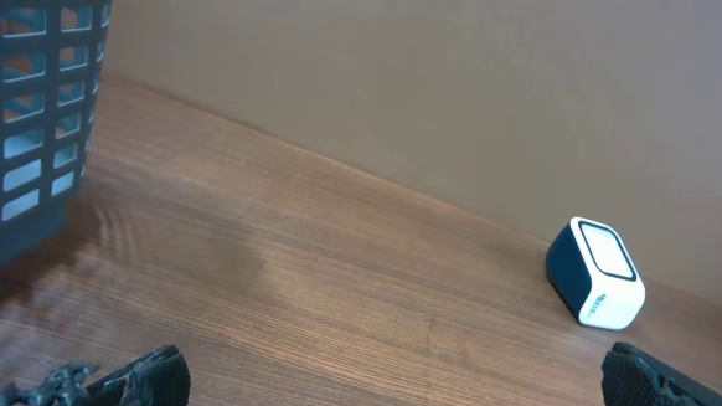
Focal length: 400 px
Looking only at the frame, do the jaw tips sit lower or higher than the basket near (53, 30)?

lower

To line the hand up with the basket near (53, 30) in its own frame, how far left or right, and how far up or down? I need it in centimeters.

left 18.2 cm / up 7.1 cm

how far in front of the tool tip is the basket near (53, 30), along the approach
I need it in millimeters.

roughly 164 mm

